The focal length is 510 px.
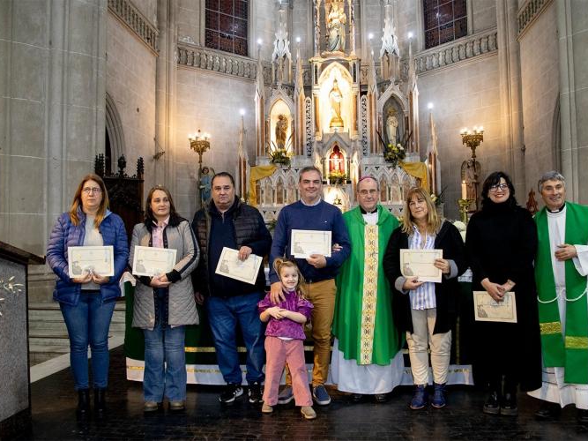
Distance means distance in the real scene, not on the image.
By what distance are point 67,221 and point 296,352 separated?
79.0 inches

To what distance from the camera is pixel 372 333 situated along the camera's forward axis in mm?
4185

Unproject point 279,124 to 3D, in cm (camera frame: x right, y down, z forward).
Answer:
(-40, -258, 1383)

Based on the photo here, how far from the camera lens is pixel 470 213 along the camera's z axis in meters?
11.6

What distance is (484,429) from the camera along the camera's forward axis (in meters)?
3.51

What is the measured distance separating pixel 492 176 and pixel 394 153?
28.3 ft

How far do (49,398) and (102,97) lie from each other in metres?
5.75

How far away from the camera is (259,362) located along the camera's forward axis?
4226 mm

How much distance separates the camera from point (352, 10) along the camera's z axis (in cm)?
1410

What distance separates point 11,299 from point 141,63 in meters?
10.2

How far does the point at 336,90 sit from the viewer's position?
13.4 metres

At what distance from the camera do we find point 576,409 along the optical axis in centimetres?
368

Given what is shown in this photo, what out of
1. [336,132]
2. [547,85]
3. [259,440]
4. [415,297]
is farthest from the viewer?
[336,132]

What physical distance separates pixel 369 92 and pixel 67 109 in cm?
761

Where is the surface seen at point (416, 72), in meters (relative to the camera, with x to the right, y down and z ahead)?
(3.49, -4.21, 14.56)

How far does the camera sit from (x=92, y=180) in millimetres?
3949

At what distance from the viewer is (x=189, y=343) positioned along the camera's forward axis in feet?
15.8

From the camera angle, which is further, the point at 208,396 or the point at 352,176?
the point at 352,176

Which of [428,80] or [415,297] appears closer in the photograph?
[415,297]

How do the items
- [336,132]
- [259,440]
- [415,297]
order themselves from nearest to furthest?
[259,440] < [415,297] < [336,132]

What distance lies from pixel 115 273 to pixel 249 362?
128 cm

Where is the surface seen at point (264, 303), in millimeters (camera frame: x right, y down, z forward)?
(-228, 635, 3920)

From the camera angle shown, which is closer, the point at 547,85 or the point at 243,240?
the point at 243,240
